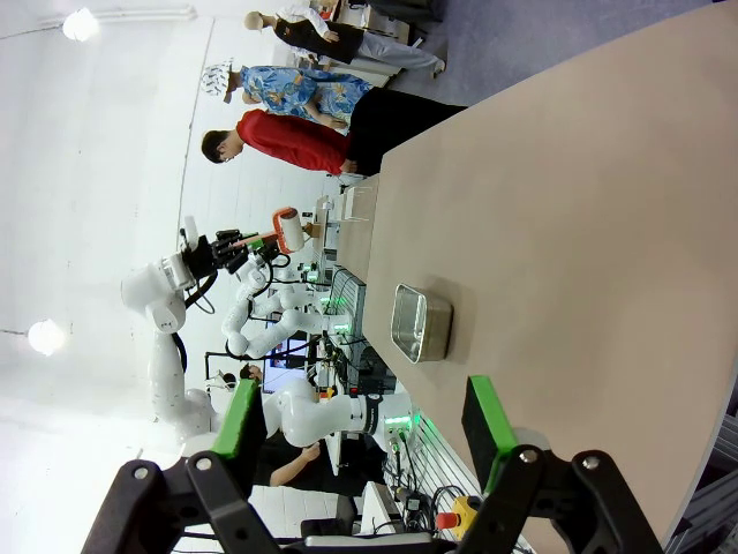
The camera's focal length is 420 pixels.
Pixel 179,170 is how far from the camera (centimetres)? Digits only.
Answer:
381.4
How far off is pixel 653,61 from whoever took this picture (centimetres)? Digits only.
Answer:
30.7
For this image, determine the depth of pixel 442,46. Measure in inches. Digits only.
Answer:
126.2
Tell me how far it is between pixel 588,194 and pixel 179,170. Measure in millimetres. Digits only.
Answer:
4182
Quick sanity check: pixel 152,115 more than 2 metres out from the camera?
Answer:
yes
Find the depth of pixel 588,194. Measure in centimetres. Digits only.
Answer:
41.5
